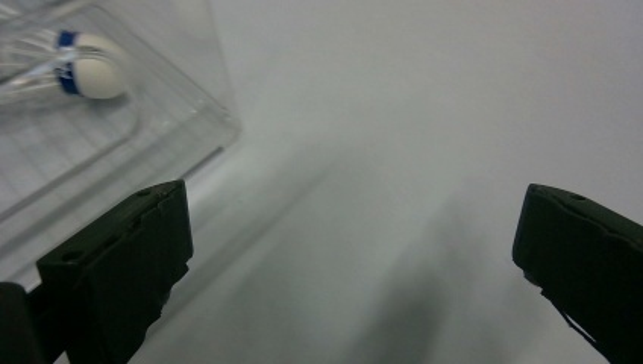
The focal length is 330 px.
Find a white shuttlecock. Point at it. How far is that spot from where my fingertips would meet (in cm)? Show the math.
Where the fingertips would meet: pixel (349, 204), depth ≈ 11.4 cm
White shuttlecock: pixel (90, 78), depth ≈ 12.8 cm
Forward = object depth − fingertip depth = 12.8 − 11.4 = 1.4 cm
Right of the fingertips ≈ -10.1 cm
Down from the fingertips ≈ -4.8 cm
Total distance = √(forward² + right² + down²) = √(1.4² + (-10.1)² + (-4.8)²) = 11.3 cm
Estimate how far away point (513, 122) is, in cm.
15.9
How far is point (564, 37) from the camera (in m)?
0.19
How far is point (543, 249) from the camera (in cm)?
7.8
